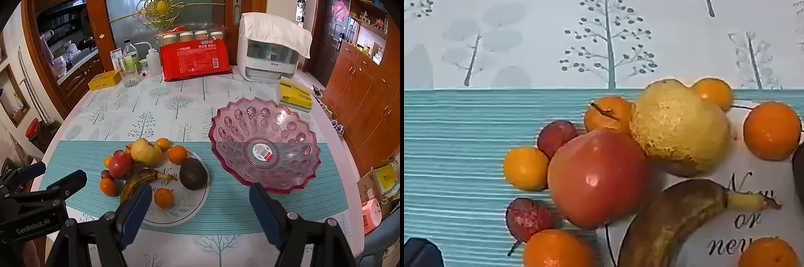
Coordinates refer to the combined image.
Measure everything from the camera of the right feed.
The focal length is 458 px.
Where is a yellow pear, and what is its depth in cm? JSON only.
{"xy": [679, 132], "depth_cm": 28.6}
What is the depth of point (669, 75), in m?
0.39
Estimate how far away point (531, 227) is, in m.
0.28
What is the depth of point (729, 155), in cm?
34.7
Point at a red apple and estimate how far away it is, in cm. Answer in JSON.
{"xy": [597, 177], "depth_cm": 27.2}
